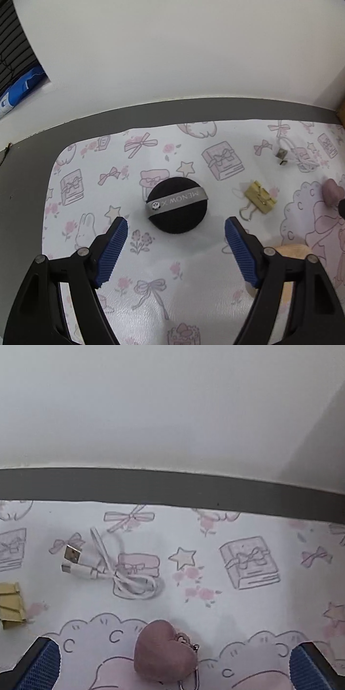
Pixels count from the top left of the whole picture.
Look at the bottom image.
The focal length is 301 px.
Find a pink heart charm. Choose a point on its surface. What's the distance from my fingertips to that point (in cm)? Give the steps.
Where the fingertips would meet: pixel (174, 642), depth ≈ 12.9 cm
Pink heart charm: pixel (164, 657), depth ≈ 15.3 cm
Forward = object depth - fingertip depth = 15.3 - 12.9 = 2.4 cm
Right of the fingertips ≈ -0.5 cm
Down from the fingertips ≈ 1.5 cm
Total distance = sqrt(forward^2 + right^2 + down^2) = sqrt(2.4^2 + (-0.5)^2 + 1.5^2) = 2.9 cm
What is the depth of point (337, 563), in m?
0.208
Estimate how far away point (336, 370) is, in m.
0.161
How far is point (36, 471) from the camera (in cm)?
27.7
